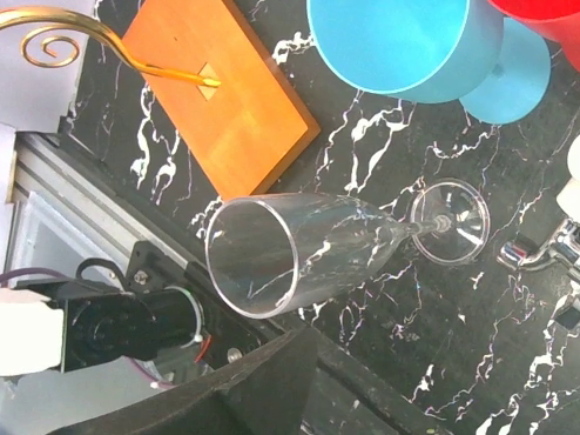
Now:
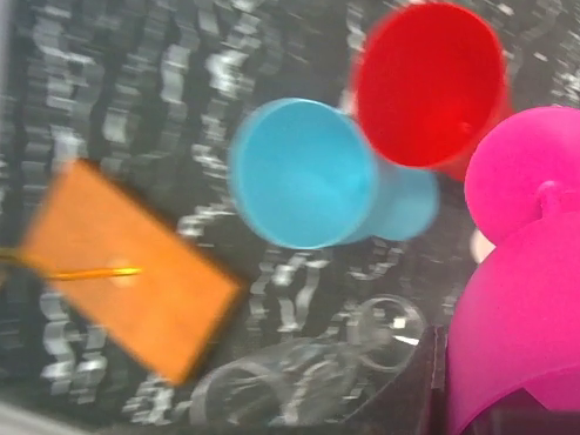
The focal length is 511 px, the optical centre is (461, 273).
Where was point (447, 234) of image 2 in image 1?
[546, 131]
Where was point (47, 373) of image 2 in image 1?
[135, 167]
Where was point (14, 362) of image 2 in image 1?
[100, 146]
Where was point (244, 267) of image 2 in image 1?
[322, 109]
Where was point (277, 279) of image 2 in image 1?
[353, 132]
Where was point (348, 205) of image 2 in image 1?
[440, 61]
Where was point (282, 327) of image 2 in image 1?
[348, 185]
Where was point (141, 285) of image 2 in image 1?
[222, 100]
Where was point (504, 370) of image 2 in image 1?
moved
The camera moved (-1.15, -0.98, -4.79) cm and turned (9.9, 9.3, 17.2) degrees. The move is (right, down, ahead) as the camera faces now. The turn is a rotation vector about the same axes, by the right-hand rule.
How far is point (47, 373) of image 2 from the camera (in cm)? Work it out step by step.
In image 1: (135, 167)
Lens distortion: too large to triangulate
Estimated depth ≈ 52.8 cm
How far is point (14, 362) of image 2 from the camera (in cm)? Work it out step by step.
In image 1: (100, 146)
Lens distortion: too large to triangulate
Estimated depth ≈ 53.6 cm
